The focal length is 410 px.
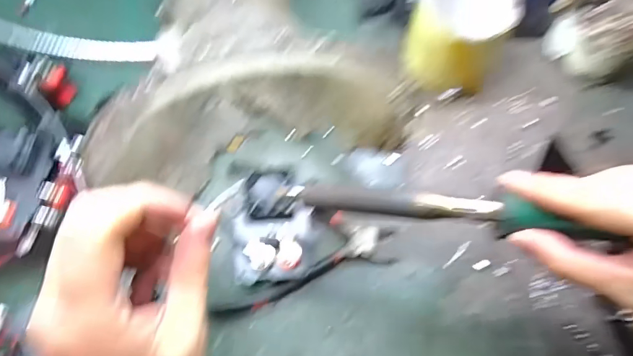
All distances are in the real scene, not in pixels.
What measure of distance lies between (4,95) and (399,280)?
0.366 meters

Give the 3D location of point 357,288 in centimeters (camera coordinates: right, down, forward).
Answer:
(3.1, 8.4, 31.5)

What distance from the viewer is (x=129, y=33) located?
42.3cm

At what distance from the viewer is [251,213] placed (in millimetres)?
313

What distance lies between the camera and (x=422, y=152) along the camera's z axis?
0.371 meters

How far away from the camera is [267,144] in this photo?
368 millimetres

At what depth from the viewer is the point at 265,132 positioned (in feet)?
1.219

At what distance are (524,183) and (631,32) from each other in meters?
0.246

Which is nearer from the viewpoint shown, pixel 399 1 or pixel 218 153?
pixel 218 153

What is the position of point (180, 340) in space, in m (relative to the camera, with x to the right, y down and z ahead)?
(-0.064, 0.076, 0.195)

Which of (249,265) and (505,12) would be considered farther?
(505,12)

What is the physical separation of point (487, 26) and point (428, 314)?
0.253 m

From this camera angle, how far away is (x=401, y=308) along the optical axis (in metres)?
0.310

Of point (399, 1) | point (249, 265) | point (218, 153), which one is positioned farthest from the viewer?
point (399, 1)

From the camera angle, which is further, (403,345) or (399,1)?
(399,1)

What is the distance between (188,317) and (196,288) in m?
0.014

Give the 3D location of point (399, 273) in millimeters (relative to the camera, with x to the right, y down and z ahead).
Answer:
(65, 74, 320)

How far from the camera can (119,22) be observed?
42.4 centimetres

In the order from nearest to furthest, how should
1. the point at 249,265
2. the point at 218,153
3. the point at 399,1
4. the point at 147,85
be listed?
the point at 147,85 < the point at 249,265 < the point at 218,153 < the point at 399,1

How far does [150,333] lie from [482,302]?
0.241 meters

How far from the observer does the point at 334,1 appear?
1.447 ft

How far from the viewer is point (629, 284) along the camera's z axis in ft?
0.652

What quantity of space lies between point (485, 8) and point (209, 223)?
12.28 inches
